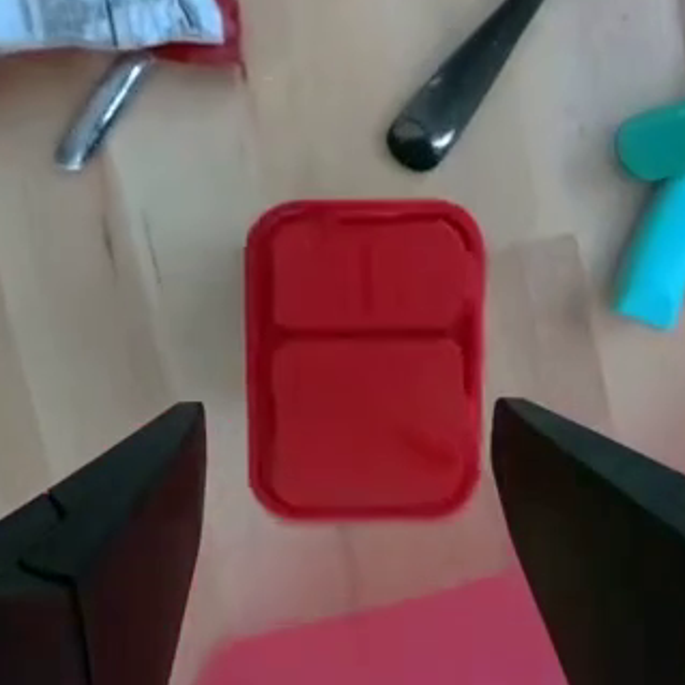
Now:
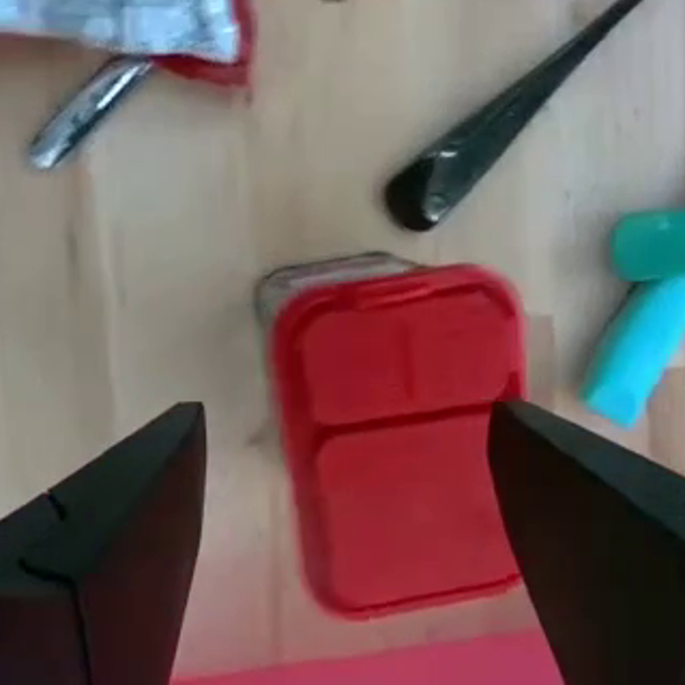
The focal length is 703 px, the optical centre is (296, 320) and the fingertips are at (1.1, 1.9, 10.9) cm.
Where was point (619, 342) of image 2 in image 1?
[645, 245]
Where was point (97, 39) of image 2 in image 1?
[96, 42]
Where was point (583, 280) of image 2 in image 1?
[600, 190]
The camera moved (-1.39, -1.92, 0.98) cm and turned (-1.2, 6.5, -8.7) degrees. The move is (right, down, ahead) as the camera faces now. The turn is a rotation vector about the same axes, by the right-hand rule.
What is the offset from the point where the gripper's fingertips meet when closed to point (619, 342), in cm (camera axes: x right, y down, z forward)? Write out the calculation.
Match in image 1: (645, 245)
Lens distortion: small
Corrected for the turn = (645, 245) rotated by (1.2, -6.5, 8.7) degrees = (559, 279)
Parallax in y = 279 - 342 = -63 px
Pixels from centre = 279 - 320 = -41 px
Depth = (focal length * move down - pixels from centre * move ahead) / parallax = (703 * (-1.92) - (-41) * 0.98) / (-63) = (-1349.76 - (-40.18)) / (-63) = -1309.58 / (-63) = 20.8 cm
Right of the camera = (x - centre x) * depth / focal length = (619 - 296) * 20.8 / 703 = 9.6 cm
Down from the camera = (y - centre y) * depth / focal length = (342 - 320) * 20.8 / 703 = 0.7 cm
Offset = (right, down, depth) - fingertips = (9.6, 0.7, 20.8) - (1.1, 1.9, 10.9) = (8.5, -1.2, 9.9) cm
Between the fingers? no
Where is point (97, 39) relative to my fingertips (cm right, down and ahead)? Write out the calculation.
Match in image 1: (96, 42)
Lens distortion: small
Corrected for the turn = (96, 42) rotated by (1.2, -6.5, 8.7) degrees = (53, -20)
Parallax in y = -20 - 39 = -59 px
Pixels from centre = -20 - 320 = -340 px
Depth = (focal length * move down - pixels from centre * move ahead) / parallax = (703 * (-1.92) - (-340) * 0.98) / (-59) = (-1349.76 - (-333.2)) / (-59) = -1016.56 / (-59) = 17.2 cm
Right of the camera = (x - centre x) * depth / focal length = (97 - 296) * 17.2 / 703 = -4.9 cm
Down from the camera = (y - centre y) * depth / focal length = (39 - 320) * 17.2 / 703 = -6.9 cm
Offset = (right, down, depth) - fingertips = (-4.9, -6.9, 17.2) - (1.1, 1.9, 10.9) = (-6.0, -8.8, 6.3) cm
Between the fingers? no
